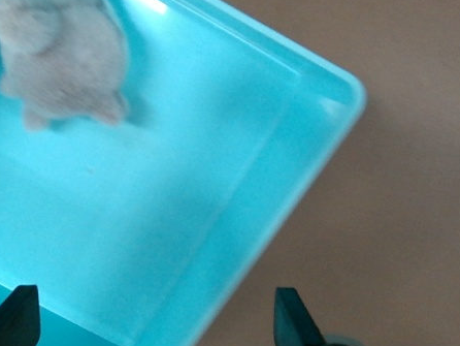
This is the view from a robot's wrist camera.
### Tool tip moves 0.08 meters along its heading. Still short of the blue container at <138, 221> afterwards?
Yes.

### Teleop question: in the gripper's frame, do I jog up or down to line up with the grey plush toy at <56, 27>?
Up.

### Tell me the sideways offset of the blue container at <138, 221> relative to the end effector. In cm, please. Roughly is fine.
3 centimeters to the left.

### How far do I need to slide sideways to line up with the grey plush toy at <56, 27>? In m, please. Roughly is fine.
0.07 meters to the left.

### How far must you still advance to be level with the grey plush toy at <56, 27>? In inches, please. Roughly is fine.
4 inches.

